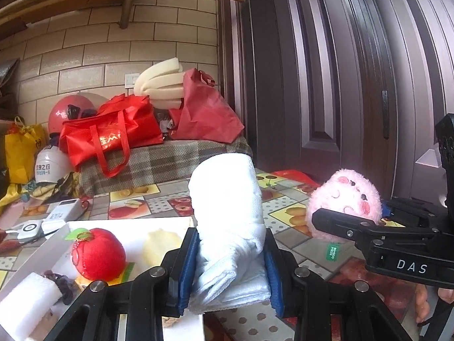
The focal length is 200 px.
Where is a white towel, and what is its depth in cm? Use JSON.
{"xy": [231, 277], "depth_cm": 7.9}
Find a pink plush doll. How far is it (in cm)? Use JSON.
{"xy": [347, 192], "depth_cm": 15.0}
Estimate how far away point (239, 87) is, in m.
0.937
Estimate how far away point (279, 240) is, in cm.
32.9
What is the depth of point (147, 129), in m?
0.716
